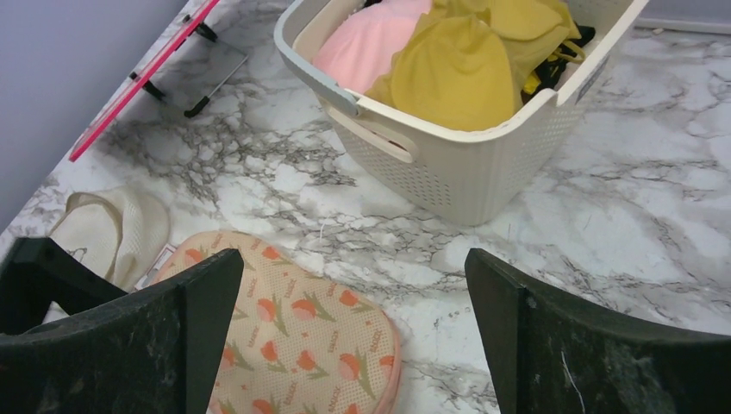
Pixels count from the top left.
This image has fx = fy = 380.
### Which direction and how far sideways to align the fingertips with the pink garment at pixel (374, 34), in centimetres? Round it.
Estimate: 2 cm right.

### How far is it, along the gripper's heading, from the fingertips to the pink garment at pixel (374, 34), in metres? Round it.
Roughly 0.33 m ahead of the tips.

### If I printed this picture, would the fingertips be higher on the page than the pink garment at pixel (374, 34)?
No.

